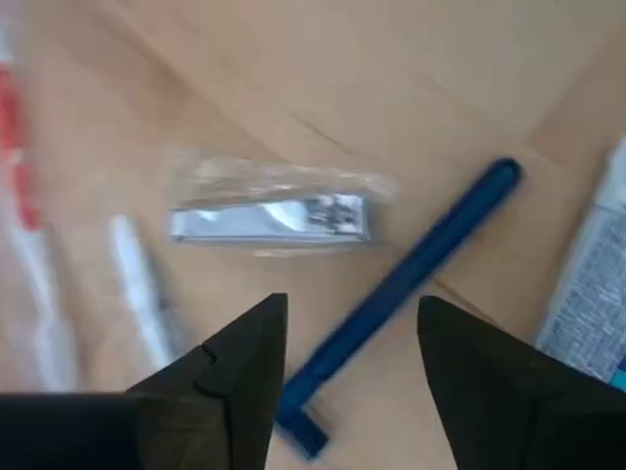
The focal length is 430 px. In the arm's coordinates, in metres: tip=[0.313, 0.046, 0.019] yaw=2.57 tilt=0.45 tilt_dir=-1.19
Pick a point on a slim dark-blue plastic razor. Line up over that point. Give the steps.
Slim dark-blue plastic razor: at (410, 283)
Going straight down, the gripper lands at: (383, 290)
Gap right in the picture ≈ 0.009 m
Gap up in the picture ≈ 0.003 m
Picture right, in the arm's axes = (cos(yaw), sin(yaw)) = (cos(2.57), sin(2.57)) = (-0.841, 0.541)
Picture up, in the arm's axes = (-sin(yaw), cos(yaw)) = (-0.541, -0.841)
Move = gap right * picture right + gap up * picture up = 0.009 * (-0.841, 0.541) + 0.003 * (-0.541, -0.841) = (-0.009, 0.002) m
New position = tip + move = (0.313, 0.046) + (-0.009, 0.002) = (0.304, 0.048) m
Length of the move = sqrt((-0.009)^2 + 0.002^2) = 0.009 m
Lined up already (within 0.02 m)? 0.009 < 0.02, so yes
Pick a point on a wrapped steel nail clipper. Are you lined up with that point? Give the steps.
Wrapped steel nail clipper: at (273, 214)
Going straight down, the gripper lands at: (383, 290)
Gap right in the picture ≈ -0.038 m
Gap up in the picture ≈ 0.022 m
Picture right, in the arm's axes = (cos(yaw), sin(yaw)) = (cos(2.57), sin(2.57)) = (-0.841, 0.541)
Picture up, in the arm's axes = (-sin(yaw), cos(yaw)) = (-0.541, -0.841)
Move = gap right * picture right + gap up * picture up = -0.038 * (-0.841, 0.541) + 0.022 * (-0.541, -0.841) = (0.020, -0.039) m
New position = tip + move = (0.313, 0.046) + (0.020, -0.039) = (0.333, 0.007) m
Length of the move = sqrt(0.020^2 + (-0.039)^2) = 0.044 m
Lined up (within 0.02 m)? 0.044 >= 0.02, so no
